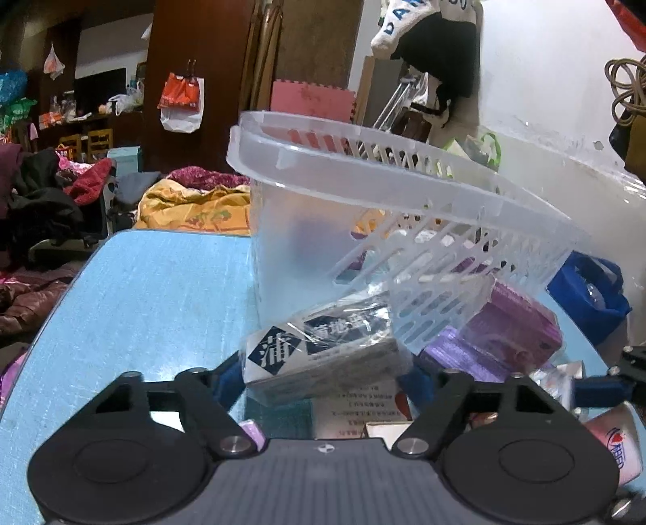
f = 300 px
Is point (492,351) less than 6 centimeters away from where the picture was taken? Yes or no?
No.
